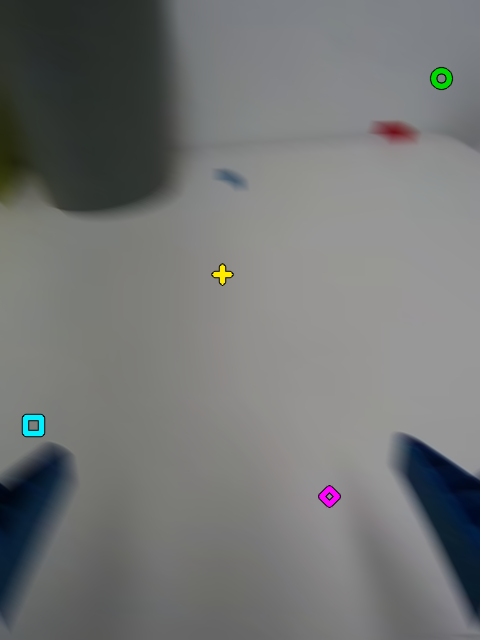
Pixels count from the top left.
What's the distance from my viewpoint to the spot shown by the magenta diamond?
0.229 meters

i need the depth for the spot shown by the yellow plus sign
0.405 meters

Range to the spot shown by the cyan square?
0.279 meters

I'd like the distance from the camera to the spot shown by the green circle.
0.607 meters

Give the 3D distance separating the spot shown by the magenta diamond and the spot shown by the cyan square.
0.184 meters

